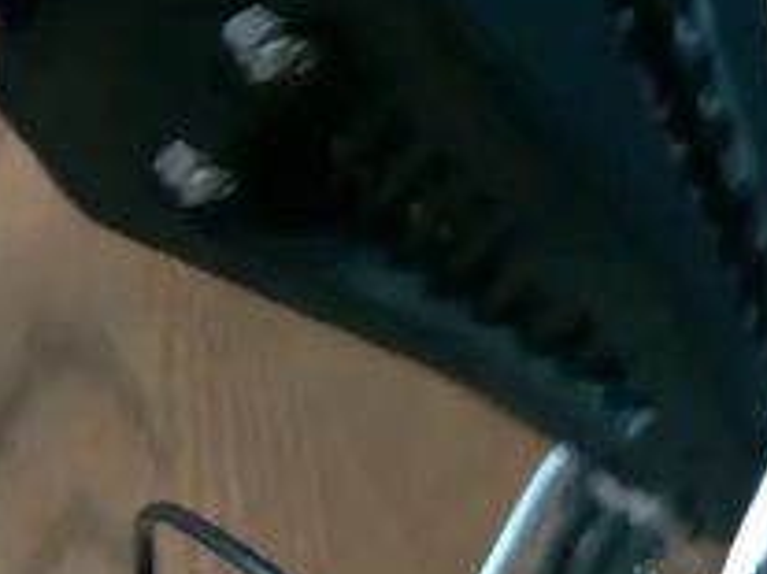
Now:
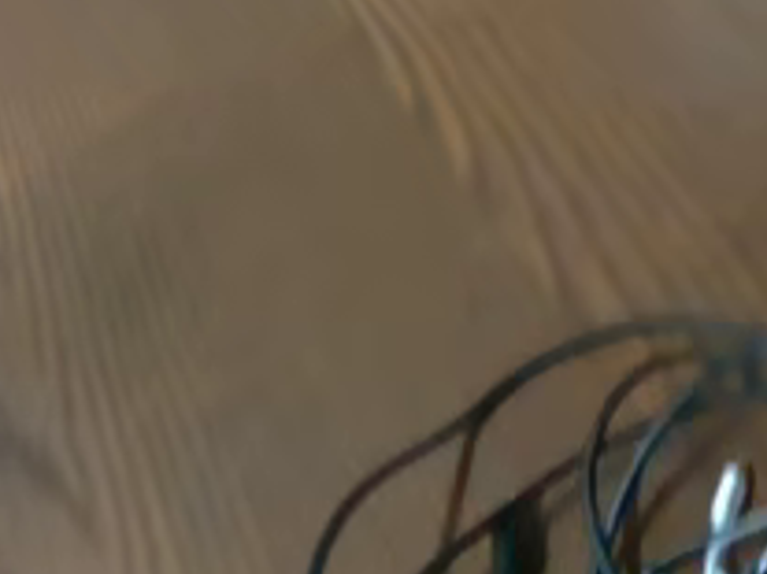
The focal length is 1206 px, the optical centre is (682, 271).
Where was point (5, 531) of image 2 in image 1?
[88, 448]
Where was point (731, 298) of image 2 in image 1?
out of view
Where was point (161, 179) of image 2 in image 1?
hidden
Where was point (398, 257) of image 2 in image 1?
hidden
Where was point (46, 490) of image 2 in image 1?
[134, 422]
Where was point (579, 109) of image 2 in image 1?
hidden
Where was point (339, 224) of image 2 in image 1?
hidden
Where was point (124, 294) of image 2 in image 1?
hidden
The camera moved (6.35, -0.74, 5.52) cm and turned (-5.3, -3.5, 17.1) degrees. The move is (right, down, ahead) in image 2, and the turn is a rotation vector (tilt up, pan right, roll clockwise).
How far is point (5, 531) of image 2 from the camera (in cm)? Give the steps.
Match in image 1: (88, 448)
Lens distortion: small
With the camera's turn undone = (88, 448) rotated by (5.3, 3.5, -17.1) degrees = (242, 483)
Disparity in x = 242 − 5 = 237 px
Pixels from centre = 242 − 682 = -440 px
Depth = (focal length × move right − pixels from centre × move ahead) / disparity = (1206 × 6.35 − (-440) × 5.52) / 237 = (7658.1 − (-2428.8)) / 237 = 10086.9 / 237 = 42.6 cm
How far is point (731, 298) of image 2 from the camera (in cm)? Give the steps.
Match in image 1: out of view, so can't triangulate
Estimated depth ≈ 44.4 cm
